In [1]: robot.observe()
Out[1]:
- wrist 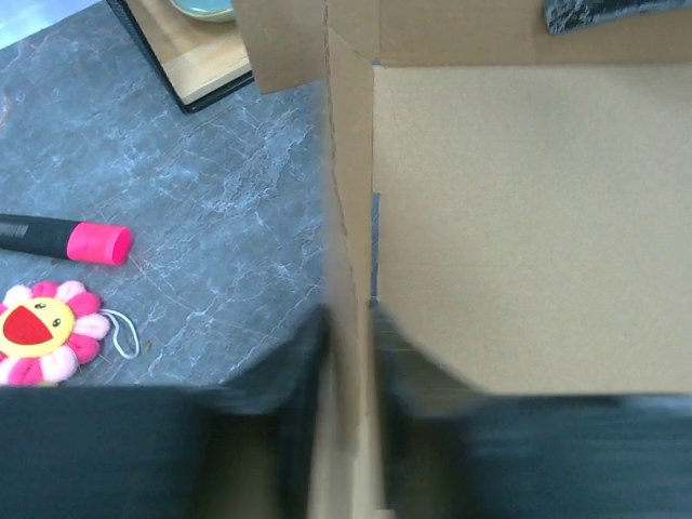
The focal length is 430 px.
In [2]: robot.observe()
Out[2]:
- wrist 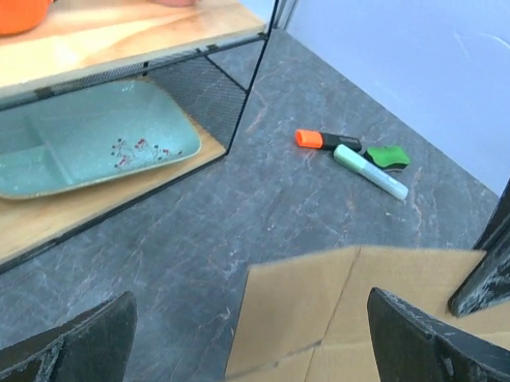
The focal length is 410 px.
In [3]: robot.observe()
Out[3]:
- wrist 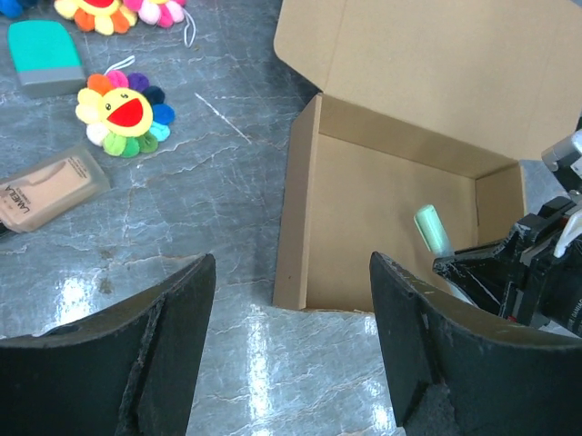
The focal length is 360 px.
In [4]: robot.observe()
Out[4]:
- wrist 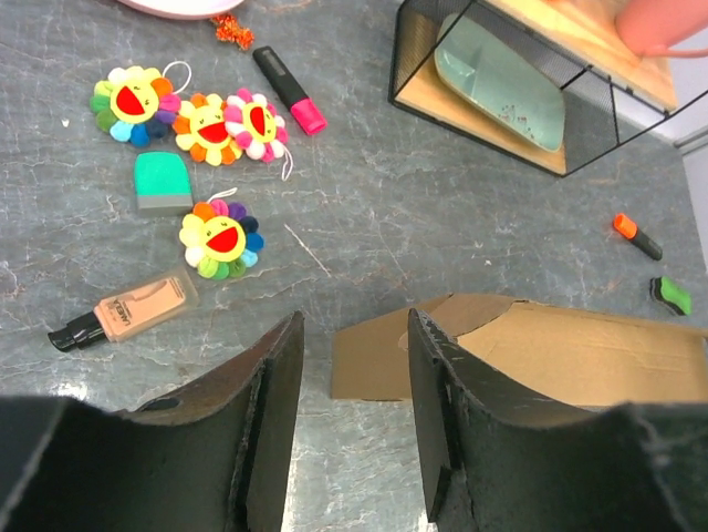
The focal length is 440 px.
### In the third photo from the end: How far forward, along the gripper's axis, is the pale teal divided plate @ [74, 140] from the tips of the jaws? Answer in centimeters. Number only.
26.3

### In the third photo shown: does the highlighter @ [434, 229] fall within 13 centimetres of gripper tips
nope

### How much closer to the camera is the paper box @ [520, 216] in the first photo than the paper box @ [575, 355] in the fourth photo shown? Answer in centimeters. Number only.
10.9

